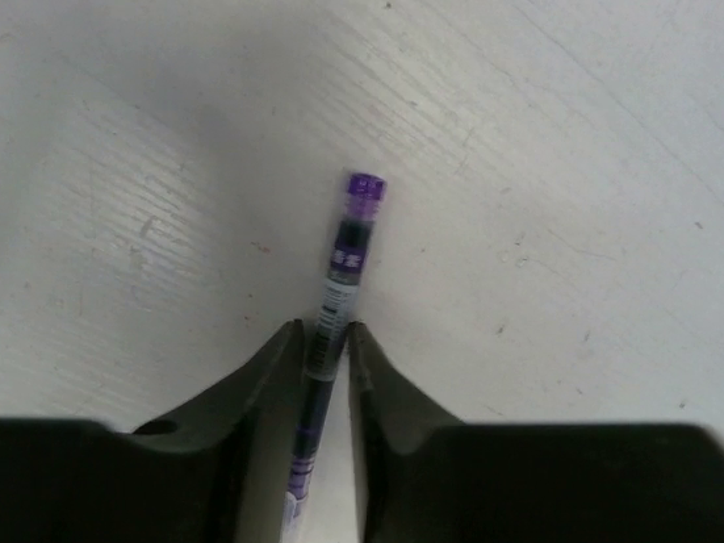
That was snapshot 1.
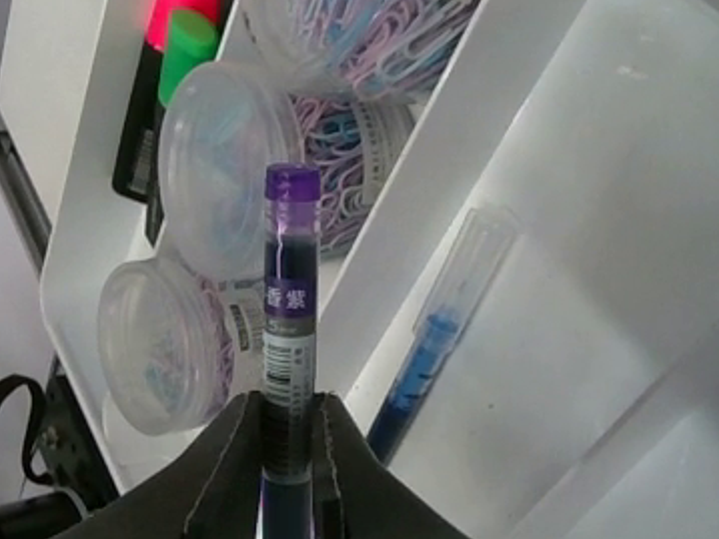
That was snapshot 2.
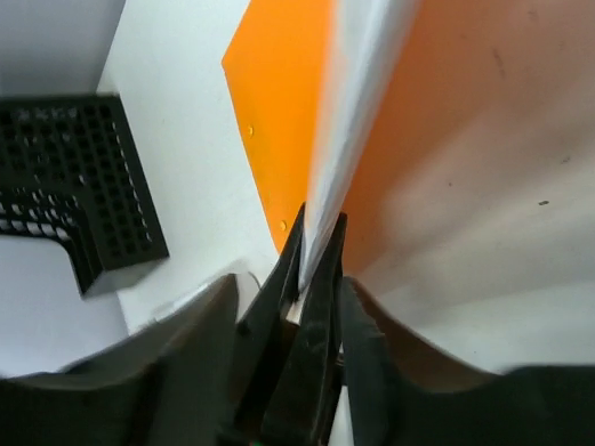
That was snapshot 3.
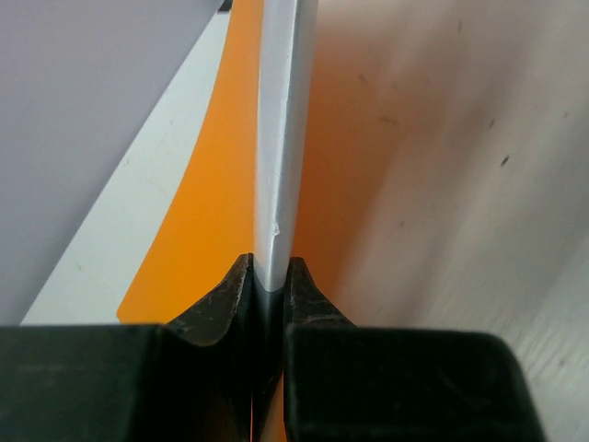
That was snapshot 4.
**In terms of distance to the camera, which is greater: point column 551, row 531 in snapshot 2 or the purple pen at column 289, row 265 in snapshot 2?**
point column 551, row 531 in snapshot 2

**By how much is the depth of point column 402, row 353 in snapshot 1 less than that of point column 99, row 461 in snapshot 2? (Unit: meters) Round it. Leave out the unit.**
0.27

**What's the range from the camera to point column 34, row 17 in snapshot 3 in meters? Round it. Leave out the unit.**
0.56

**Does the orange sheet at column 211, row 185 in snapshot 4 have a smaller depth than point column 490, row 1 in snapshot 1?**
Nope.

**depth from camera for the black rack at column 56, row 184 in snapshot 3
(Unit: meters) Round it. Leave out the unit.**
0.59

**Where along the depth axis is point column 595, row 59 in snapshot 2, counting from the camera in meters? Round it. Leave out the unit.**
0.18

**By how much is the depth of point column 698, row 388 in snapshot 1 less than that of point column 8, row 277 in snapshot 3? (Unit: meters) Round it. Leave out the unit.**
0.69

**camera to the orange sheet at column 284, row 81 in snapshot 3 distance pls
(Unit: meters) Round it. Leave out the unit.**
0.34

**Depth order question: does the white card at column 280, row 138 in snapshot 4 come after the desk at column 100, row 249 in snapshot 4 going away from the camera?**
Nope.

